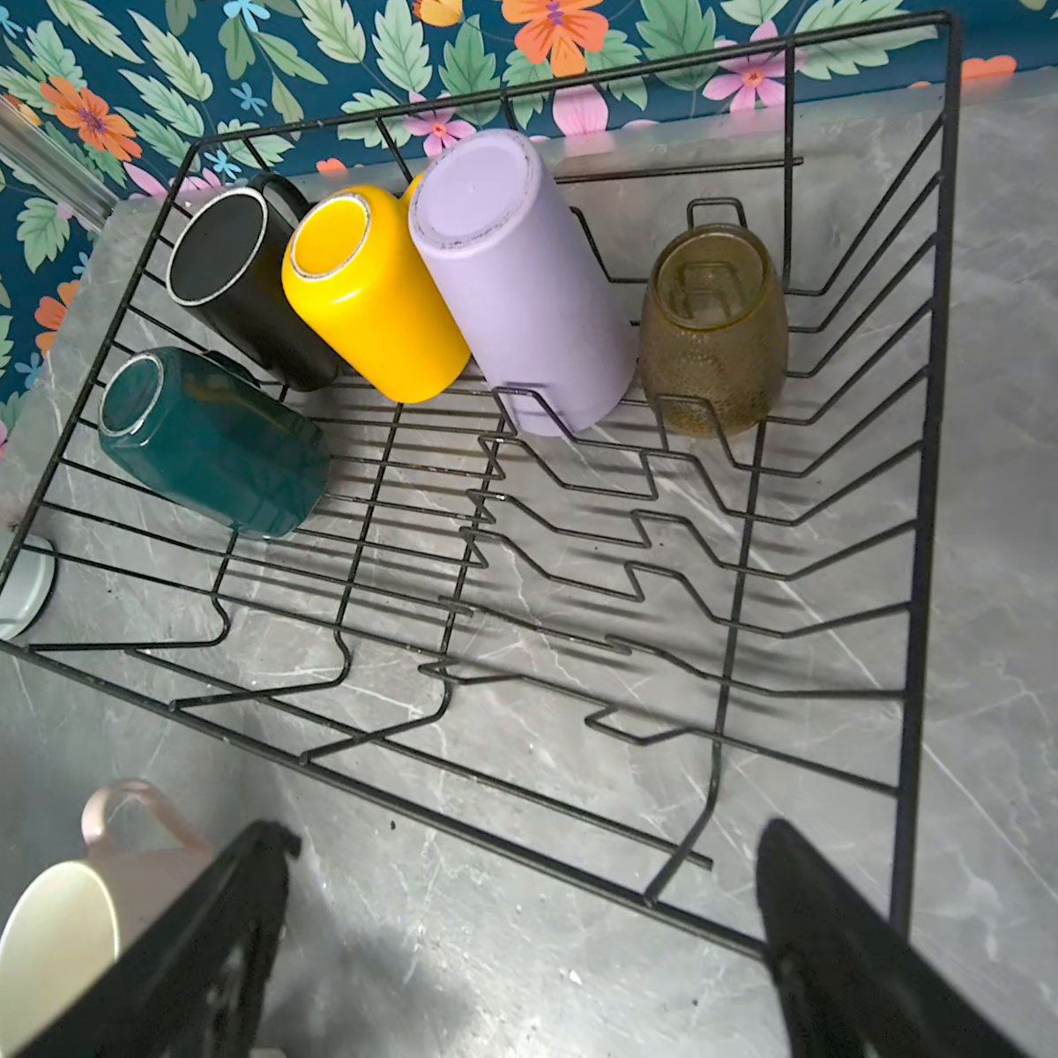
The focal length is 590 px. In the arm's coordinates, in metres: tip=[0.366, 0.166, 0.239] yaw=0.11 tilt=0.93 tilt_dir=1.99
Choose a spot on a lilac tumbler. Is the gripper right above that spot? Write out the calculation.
Lilac tumbler: pixel (494, 229)
Spot straight below the gripper: (682, 799)
Gap right in the image ≈ -0.028 m
Gap up in the image ≈ 0.191 m
Image right, in the arm's axes = (cos(yaw), sin(yaw)) = (cos(0.11), sin(0.11)) = (0.994, 0.110)
Image up, in the arm's axes = (-sin(yaw), cos(yaw)) = (-0.110, 0.994)
Move = gap right * image right + gap up * image up = -0.028 * (0.994, 0.110) + 0.191 * (-0.110, 0.994) = (-0.049, 0.187) m
Target = tip + move = (0.366, 0.166) + (-0.049, 0.187) = (0.317, 0.353) m
Length of the move = sqrt((-0.049)^2 + 0.187^2) = 0.193 m
Lined up (within 0.02 m)? 0.193 >= 0.02, so no
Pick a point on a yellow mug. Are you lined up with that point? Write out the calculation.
Yellow mug: pixel (353, 273)
Spot straight below the gripper: (682, 799)
Gap right in the image ≈ -0.119 m
Gap up in the image ≈ 0.231 m
Image right, in the arm's axes = (cos(yaw), sin(yaw)) = (cos(0.11), sin(0.11)) = (0.994, 0.110)
Image up, in the arm's axes = (-sin(yaw), cos(yaw)) = (-0.110, 0.994)
Move = gap right * image right + gap up * image up = -0.119 * (0.994, 0.110) + 0.231 * (-0.110, 0.994) = (-0.144, 0.217) m
Target = tip + move = (0.366, 0.166) + (-0.144, 0.217) = (0.222, 0.383) m
Length of the move = sqrt((-0.144)^2 + 0.217^2) = 0.260 m
Lined up (within 0.02 m)? 0.260 >= 0.02, so no
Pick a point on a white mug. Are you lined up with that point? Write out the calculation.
White mug: pixel (53, 916)
Spot straight below the gripper: (682, 799)
Gap right in the image ≈ -0.297 m
Gap up in the image ≈ -0.049 m
Image right, in the arm's axes = (cos(yaw), sin(yaw)) = (cos(0.11), sin(0.11)) = (0.994, 0.110)
Image up, in the arm's axes = (-sin(yaw), cos(yaw)) = (-0.110, 0.994)
Move = gap right * image right + gap up * image up = -0.297 * (0.994, 0.110) + (-0.049) * (-0.110, 0.994) = (-0.290, -0.081) m
Target = tip + move = (0.366, 0.166) + (-0.290, -0.081) = (0.076, 0.085) m
Length of the move = sqrt((-0.290)^2 + (-0.081)^2) = 0.301 m
Lined up (within 0.02 m)? 0.301 >= 0.02, so no
